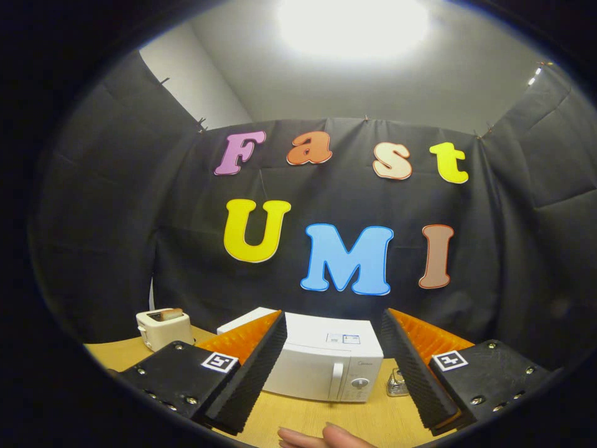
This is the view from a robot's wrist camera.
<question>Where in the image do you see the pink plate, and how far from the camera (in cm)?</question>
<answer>I don't see a pink plate.</answer>
<question>The surface at 383,252 and the surface at 392,201: distance?</question>
<answer>Close to 23.6 centimetres.</answer>
<question>The shut microwave closer than 28 centimetres to the lens? Yes or no?</question>
<answer>no</answer>
<question>Tell me how far it is between the surface at 444,304 and the surface at 404,124.</question>
<answer>Looks like 104.7 centimetres.</answer>
